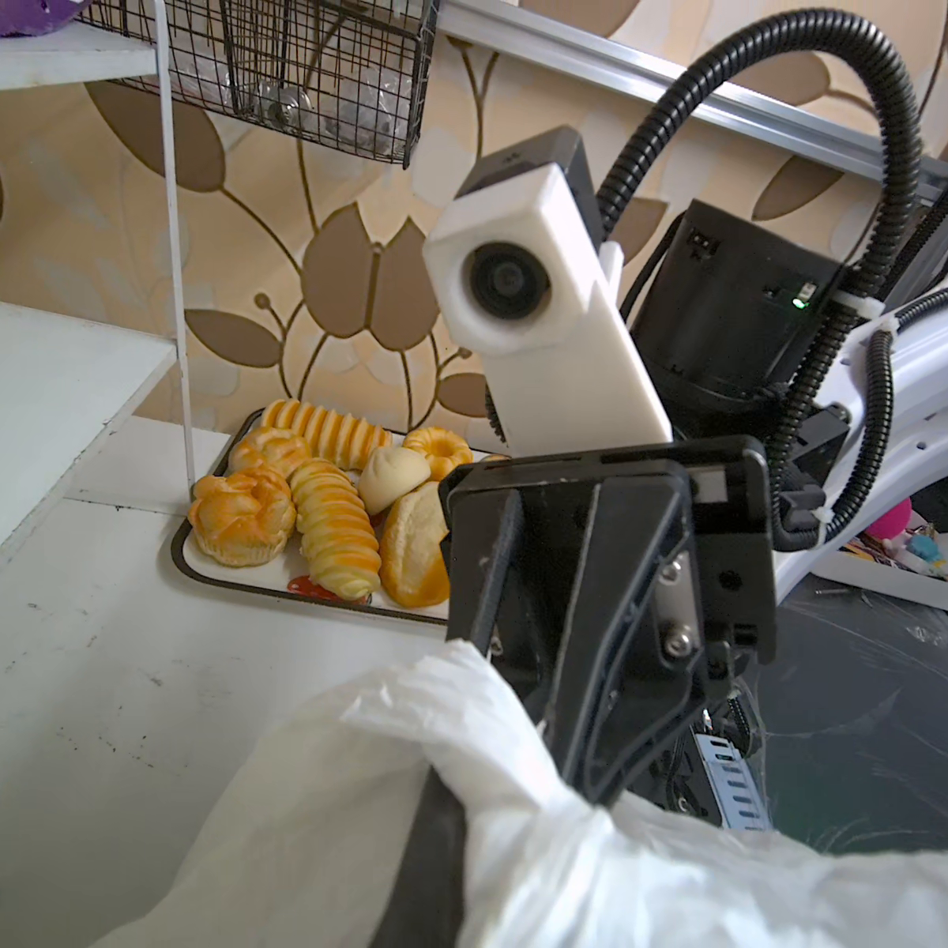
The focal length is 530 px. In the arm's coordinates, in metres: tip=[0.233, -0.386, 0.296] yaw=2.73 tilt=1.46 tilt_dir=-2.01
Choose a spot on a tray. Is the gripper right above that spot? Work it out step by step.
Tray: pixel (265, 581)
Spot straight below the gripper: below the image
Gap right in the image ≈ -0.118 m
Gap up in the image ≈ 0.281 m
Image right, in the arm's axes = (cos(yaw), sin(yaw)) = (cos(2.73), sin(2.73)) = (-0.916, 0.400)
Image up, in the arm's axes = (-sin(yaw), cos(yaw)) = (-0.400, -0.916)
Move = gap right × image right + gap up × image up = -0.118 × (-0.916, 0.400) + 0.281 × (-0.400, -0.916) = (-0.004, -0.305) m
New position = tip + move = (0.233, -0.386) + (-0.004, -0.305) = (0.229, -0.691) m
Length of the move = √((-0.004)² + (-0.305)²) = 0.305 m
Lined up (within 0.02 m)? 0.305 ≥ 0.02, so no
